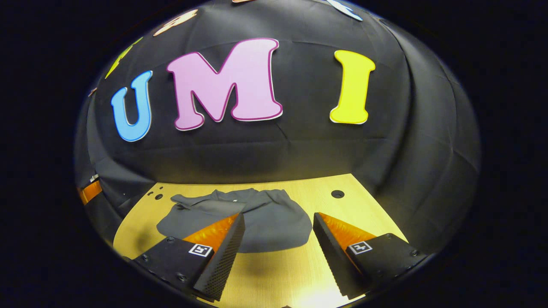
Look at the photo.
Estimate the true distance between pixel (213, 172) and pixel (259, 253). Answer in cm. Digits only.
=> 41.4
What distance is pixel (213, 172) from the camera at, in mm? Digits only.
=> 554
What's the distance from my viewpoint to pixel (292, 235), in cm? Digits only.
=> 33.6
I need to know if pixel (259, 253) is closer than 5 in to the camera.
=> No.
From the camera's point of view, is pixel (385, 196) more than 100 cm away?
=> No.
